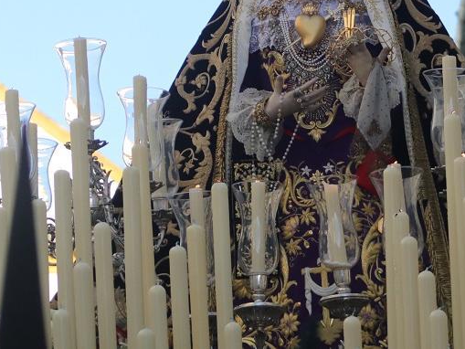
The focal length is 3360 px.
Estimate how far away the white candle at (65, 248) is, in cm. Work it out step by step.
Edge pixels: (62, 169), (68, 348)
True size ≈ 34.8 cm
Size in the image = √((68 - 62)² + (348 - 169)²) = 179 px
Depth = focal length × true size / size in the image = 3360 × 34.8 / 179 = 653.2 cm
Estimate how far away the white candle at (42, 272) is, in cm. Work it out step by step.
Edge pixels: (38, 198), (48, 346)
True size ≈ 27.0 cm
Size in the image = √((48 - 38)² + (346 - 198)²) = 148 px
Depth = focal length × true size / size in the image = 3360 × 27.0 / 148 = 613.0 cm
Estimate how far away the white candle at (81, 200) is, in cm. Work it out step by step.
Edge pixels: (79, 119), (82, 261)
True size ≈ 26.6 cm
Size in the image = √((82 - 79)² + (261 - 119)²) = 142 px
Depth = focal length × true size / size in the image = 3360 × 26.6 / 142 = 629.4 cm
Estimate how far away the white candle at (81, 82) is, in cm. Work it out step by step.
Edge pixels: (80, 38), (84, 123)
True size ≈ 18.7 cm
Size in the image = √((84 - 80)² + (123 - 38)²) = 85 px
Depth = focal length × true size / size in the image = 3360 × 18.7 / 85 = 739.2 cm
